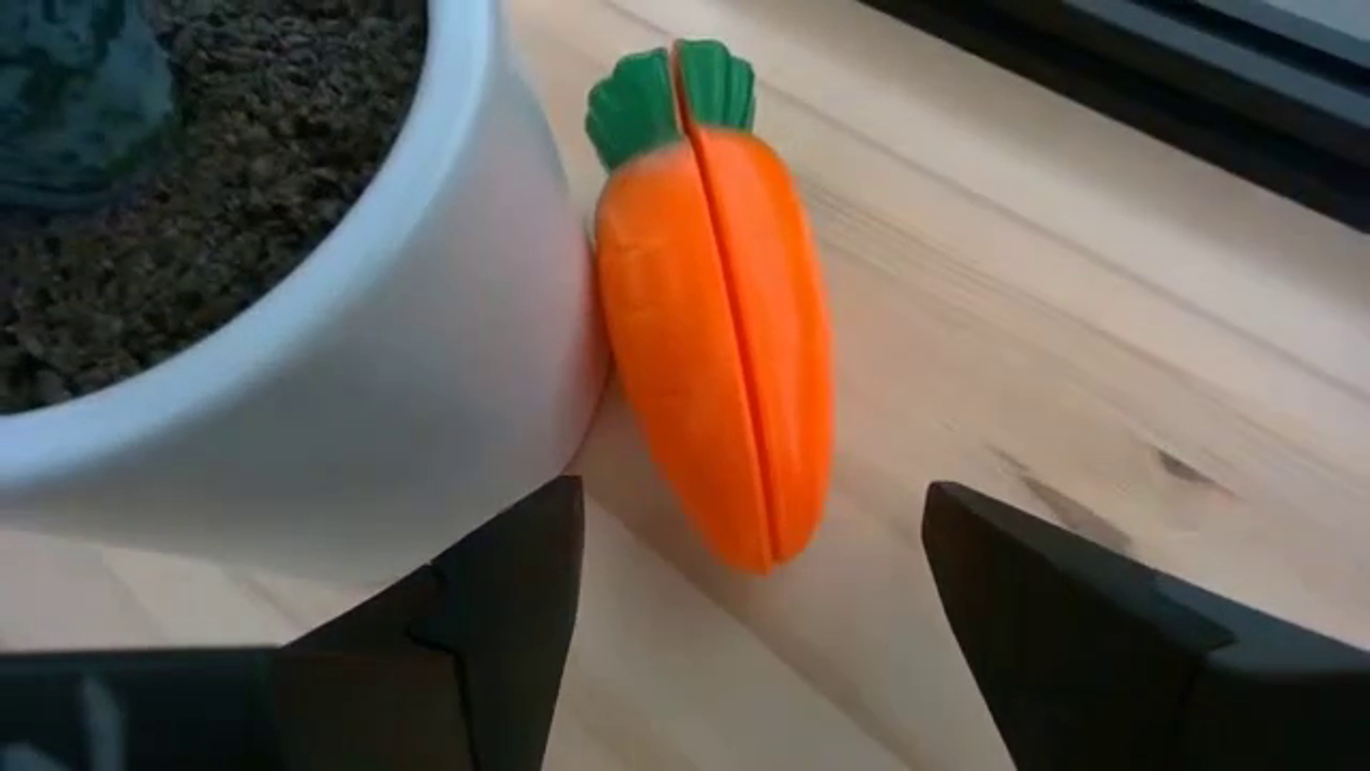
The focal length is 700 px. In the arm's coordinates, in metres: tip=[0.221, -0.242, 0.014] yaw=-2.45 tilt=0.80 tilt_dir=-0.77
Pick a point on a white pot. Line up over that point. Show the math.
White pot: at (326, 442)
Where the gripper would land: (746, 511)
Gap right in the picture ≈ -0.042 m
Gap up in the picture ≈ -0.004 m
Picture right, in the arm's axes = (cos(yaw), sin(yaw)) = (cos(-2.45), sin(-2.45)) = (-0.770, -0.638)
Picture up, in the arm's axes = (-sin(yaw), cos(yaw)) = (0.638, -0.770)
Move = gap right × picture right + gap up × picture up = -0.042 × (-0.770, -0.638) + (-0.004) × (0.638, -0.770) = (0.030, 0.030) m
Target = tip + move = (0.221, -0.242) + (0.030, 0.030) = (0.251, -0.212) m
Distance to move = √(0.030² + 0.030²) = 0.042 m
Lined up before moving (within 0.02 m)? 0.042 ≥ 0.02, so no
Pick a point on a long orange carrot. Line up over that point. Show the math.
Long orange carrot: at (711, 285)
Where the gripper would land: (746, 511)
Gap right in the picture ≈ -0.003 m
Gap up in the picture ≈ 0.029 m
Picture right, in the arm's axes = (cos(yaw), sin(yaw)) = (cos(-2.45), sin(-2.45)) = (-0.770, -0.638)
Picture up, in the arm's axes = (-sin(yaw), cos(yaw)) = (0.638, -0.770)
Move = gap right × picture right + gap up × picture up = -0.003 × (-0.770, -0.638) + 0.029 × (0.638, -0.770) = (0.021, -0.020) m
Target = tip + move = (0.221, -0.242) + (0.021, -0.020) = (0.242, -0.262) m
Distance to move = √(0.021² + (-0.020)²) = 0.029 m
Lined up before moving (within 0.02 m)? 0.029 ≥ 0.02, so no
